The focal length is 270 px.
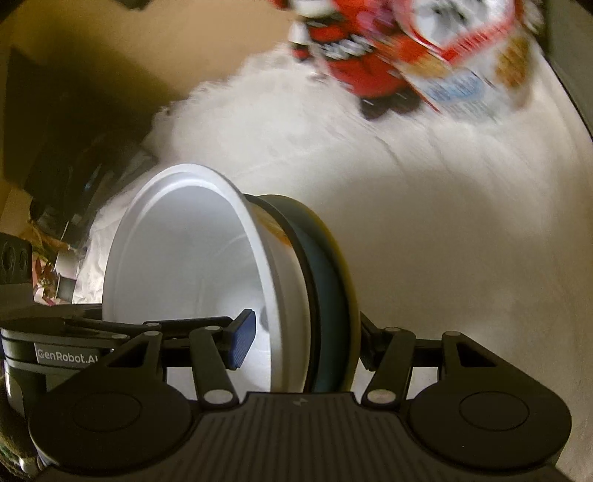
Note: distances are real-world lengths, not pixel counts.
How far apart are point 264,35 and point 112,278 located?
0.382 m

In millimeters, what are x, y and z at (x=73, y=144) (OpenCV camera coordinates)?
(-473, -226, 400)

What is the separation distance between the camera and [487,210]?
0.209m

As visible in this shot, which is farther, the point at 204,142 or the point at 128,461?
the point at 204,142

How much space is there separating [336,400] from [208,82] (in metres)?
0.499

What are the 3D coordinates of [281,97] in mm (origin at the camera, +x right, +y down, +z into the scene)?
(-27, -227, 363)

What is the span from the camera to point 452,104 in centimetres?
21.4

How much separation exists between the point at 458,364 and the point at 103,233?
2.804ft

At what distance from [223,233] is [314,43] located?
222mm

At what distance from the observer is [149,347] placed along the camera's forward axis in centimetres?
7.2

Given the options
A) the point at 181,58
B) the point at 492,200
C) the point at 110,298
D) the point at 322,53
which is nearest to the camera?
the point at 110,298

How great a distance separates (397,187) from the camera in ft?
0.885

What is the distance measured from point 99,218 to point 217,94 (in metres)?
0.590

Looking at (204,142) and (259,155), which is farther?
(204,142)

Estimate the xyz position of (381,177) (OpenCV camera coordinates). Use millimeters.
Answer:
(88, -80, 283)

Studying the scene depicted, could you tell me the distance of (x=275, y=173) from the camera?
0.373 meters

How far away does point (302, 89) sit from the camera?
1.150 ft

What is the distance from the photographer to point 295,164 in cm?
35.8

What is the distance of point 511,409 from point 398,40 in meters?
0.255

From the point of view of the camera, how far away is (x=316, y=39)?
21.6cm

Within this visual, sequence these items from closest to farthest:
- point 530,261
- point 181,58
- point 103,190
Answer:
point 530,261 → point 181,58 → point 103,190

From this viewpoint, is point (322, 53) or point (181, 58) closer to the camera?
point (322, 53)

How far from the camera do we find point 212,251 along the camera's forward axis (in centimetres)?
15.6
